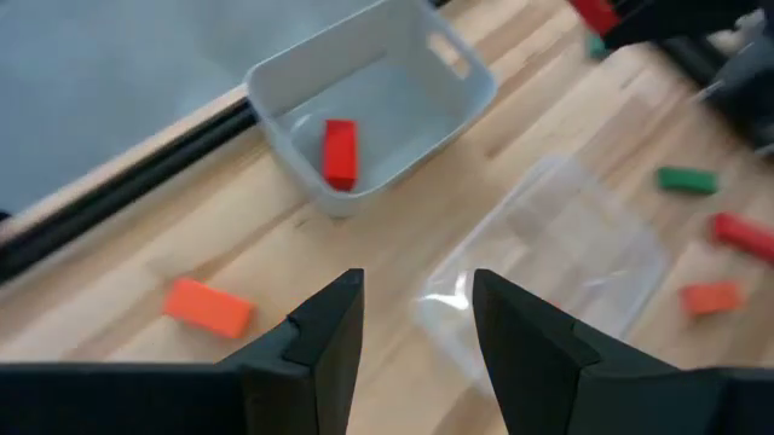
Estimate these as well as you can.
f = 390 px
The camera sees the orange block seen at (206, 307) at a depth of 300 mm.
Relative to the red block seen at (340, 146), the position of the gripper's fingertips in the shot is lower.
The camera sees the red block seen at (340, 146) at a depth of 361 mm.
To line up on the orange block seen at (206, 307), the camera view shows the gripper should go down.
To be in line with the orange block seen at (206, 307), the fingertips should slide 152 mm left.
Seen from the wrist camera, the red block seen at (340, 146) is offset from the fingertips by 57 mm left.
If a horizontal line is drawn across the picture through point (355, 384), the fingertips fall above it.
